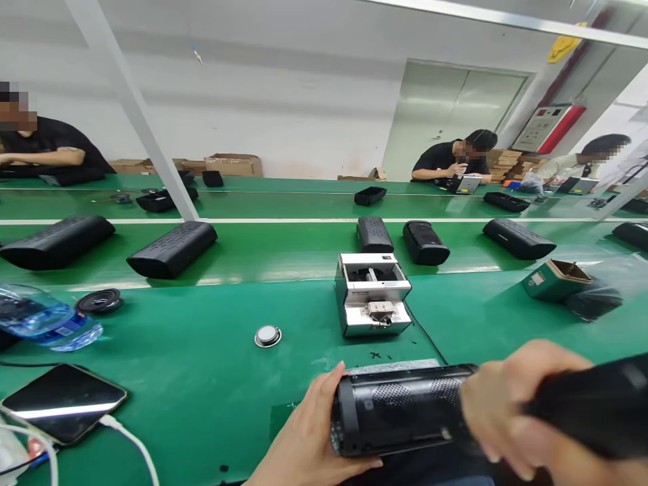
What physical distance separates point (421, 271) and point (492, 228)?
46.6cm

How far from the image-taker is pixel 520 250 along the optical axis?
0.75 meters

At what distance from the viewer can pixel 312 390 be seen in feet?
1.04

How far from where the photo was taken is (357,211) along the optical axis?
1.22m

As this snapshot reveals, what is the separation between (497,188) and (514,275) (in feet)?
4.86

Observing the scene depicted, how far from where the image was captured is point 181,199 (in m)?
0.80

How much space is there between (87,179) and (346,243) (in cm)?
171.5

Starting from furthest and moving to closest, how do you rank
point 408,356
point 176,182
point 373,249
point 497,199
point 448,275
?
point 497,199 → point 176,182 → point 448,275 → point 373,249 → point 408,356

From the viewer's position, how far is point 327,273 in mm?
641

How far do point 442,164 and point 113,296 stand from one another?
2.25 metres

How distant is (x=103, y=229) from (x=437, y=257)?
1.10 metres

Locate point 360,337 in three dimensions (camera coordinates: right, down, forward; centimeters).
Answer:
(7.8, 26.2, 44.0)

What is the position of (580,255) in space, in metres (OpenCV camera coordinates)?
(1.042, 0.067, 0.787)

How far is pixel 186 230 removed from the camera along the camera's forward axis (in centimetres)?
64.6

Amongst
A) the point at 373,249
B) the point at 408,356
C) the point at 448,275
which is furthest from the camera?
the point at 448,275

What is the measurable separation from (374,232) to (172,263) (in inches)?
22.34

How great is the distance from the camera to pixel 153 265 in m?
0.55

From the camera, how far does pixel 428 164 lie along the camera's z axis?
5.971ft

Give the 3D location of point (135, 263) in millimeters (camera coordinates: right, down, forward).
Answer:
(-459, 66, 552)

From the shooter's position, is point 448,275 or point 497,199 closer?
point 448,275

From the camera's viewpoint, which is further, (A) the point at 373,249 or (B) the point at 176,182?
(B) the point at 176,182

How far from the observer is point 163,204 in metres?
0.89
